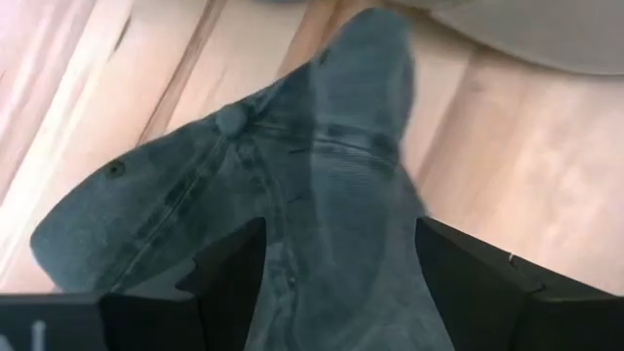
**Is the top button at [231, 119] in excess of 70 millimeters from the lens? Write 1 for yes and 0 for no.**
1

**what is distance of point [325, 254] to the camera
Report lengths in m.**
Along the camera's viewing axis, point [325, 254] is 0.161 meters out.

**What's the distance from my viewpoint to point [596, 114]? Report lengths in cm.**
Along the camera's viewing axis, point [596, 114] is 16.7 centimeters out.

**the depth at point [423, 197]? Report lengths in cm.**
The camera sees point [423, 197] at a depth of 17.0 centimeters.

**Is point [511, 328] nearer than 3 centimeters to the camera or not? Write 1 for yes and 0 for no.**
0

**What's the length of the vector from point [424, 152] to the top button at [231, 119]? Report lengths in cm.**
The real-world distance between point [424, 152] and the top button at [231, 119] is approximately 10.4 centimeters.

